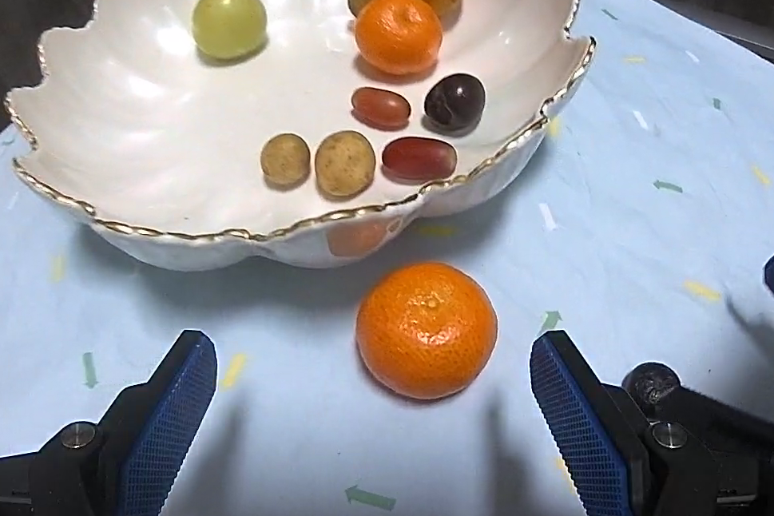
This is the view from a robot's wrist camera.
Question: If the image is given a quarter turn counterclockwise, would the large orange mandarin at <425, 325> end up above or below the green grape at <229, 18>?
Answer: above

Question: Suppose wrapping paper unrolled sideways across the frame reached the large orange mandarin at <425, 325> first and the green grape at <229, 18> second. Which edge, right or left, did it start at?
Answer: right

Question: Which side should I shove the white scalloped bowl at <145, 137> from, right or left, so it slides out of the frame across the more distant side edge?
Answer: left

